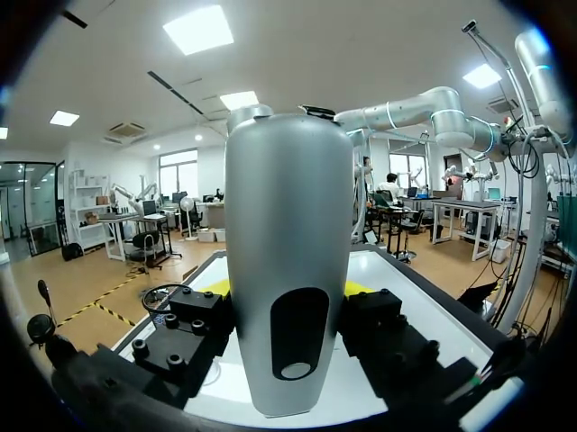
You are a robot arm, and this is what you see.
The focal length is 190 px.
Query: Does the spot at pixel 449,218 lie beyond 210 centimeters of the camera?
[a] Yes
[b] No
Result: a
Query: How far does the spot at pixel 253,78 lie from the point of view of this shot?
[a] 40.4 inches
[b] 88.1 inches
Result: b
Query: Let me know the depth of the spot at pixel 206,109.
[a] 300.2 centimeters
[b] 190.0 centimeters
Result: a
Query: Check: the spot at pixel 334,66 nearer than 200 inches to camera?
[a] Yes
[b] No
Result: a
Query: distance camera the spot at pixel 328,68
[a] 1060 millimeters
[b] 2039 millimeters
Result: b
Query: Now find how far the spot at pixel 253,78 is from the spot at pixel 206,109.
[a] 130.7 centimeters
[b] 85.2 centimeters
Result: a
